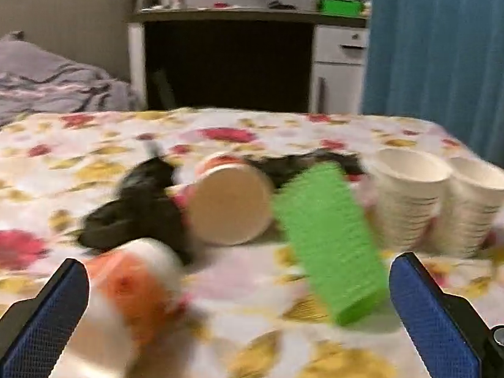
With the tipped round paper tub at pixel [232, 207] as the goal, is the required motion of the green ribbed plastic block at pixel [333, 244] to the left or to the right in the image?
a: right
b: left
-> b
Would you say the green ribbed plastic block at pixel [333, 244] is narrower than 9.3 centimeters?
a: No
b: Yes
-> b
To get to the tipped round paper tub at pixel [232, 207] in this view, which way must the orange-and-white tipped paper cup slide, left or right?
a: right
b: left
-> a
Against the tipped round paper tub at pixel [232, 207], is the orange-and-white tipped paper cup farther from or nearer to the camera? Select farther or closer.
a: farther
b: closer
-> b
Toward the green ribbed plastic block at pixel [333, 244], does the orange-and-white tipped paper cup need to move up or down in the image?
a: up
b: down
-> a
Quick one: in the image, is the orange-and-white tipped paper cup down or up from the tipped round paper tub at pixel [232, 207]?
a: down
b: up
-> a
